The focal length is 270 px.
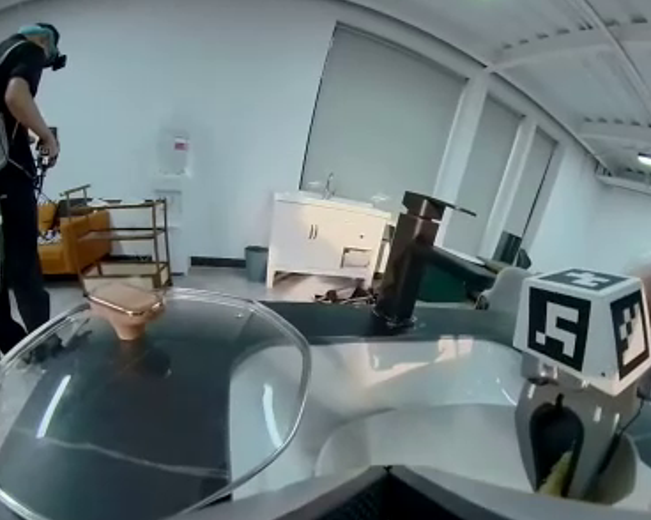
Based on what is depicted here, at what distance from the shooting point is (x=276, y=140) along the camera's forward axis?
2453 millimetres

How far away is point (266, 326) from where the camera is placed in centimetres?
29.9

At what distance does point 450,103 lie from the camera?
8.836ft

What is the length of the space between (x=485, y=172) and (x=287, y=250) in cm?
254.6

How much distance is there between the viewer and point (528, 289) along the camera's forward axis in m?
0.146

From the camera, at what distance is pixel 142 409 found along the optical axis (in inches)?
6.37

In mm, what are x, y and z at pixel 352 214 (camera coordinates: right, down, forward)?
(224, -383, 2292)

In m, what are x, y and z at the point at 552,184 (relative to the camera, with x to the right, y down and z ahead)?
(3.027, -1.240, 2.965)

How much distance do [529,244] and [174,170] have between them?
4.263 meters

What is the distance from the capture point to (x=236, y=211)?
2550 mm

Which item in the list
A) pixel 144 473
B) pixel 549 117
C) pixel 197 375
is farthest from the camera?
pixel 549 117

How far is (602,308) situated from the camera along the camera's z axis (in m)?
0.093

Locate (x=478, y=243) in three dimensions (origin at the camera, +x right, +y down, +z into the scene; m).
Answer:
(1.993, -0.302, 3.231)

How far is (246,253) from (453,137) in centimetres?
248.6

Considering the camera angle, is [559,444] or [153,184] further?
[153,184]

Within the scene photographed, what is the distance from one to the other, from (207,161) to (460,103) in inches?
103.76

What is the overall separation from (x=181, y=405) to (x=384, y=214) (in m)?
2.343

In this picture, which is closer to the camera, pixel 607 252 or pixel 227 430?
pixel 227 430

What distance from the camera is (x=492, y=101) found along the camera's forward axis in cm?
271.1

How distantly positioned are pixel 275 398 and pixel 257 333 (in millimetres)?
86

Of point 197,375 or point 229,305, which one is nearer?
point 197,375

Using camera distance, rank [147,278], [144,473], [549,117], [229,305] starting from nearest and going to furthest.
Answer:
[144,473], [229,305], [147,278], [549,117]

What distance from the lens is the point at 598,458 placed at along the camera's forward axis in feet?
0.286
